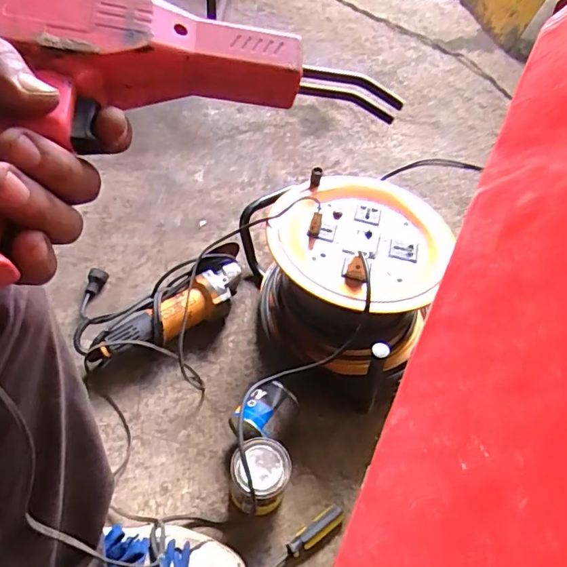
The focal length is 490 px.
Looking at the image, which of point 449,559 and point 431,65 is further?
point 431,65

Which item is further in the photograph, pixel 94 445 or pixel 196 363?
pixel 196 363

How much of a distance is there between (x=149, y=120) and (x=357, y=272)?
2.784 feet

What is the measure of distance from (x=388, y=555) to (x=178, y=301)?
0.658 m

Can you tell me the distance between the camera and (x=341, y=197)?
2.639ft

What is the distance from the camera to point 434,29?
1.889 meters

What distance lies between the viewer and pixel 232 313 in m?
0.852

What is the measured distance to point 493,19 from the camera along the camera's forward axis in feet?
6.010

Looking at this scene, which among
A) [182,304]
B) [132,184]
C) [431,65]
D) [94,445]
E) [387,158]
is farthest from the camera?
[431,65]

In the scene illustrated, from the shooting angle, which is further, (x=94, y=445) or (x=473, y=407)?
(x=94, y=445)

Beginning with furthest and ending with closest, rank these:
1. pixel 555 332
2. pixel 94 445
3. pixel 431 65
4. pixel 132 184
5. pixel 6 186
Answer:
pixel 431 65
pixel 132 184
pixel 94 445
pixel 6 186
pixel 555 332

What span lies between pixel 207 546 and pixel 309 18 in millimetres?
2108

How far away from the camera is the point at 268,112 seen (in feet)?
4.332

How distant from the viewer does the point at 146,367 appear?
0.759m

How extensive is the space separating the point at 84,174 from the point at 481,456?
0.198 m

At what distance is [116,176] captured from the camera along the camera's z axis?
1.133 m

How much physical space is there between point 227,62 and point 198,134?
1079 mm

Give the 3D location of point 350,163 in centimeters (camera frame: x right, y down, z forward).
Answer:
(16.5, -29.8, 121.4)

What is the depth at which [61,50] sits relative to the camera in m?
0.220

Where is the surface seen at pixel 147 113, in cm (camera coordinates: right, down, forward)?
(-35.1, -43.9, 126.8)

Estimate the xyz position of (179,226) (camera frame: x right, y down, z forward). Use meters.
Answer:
(-0.206, -0.113, 0.969)

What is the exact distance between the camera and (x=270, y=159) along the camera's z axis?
1.169m

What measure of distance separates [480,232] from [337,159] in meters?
1.000
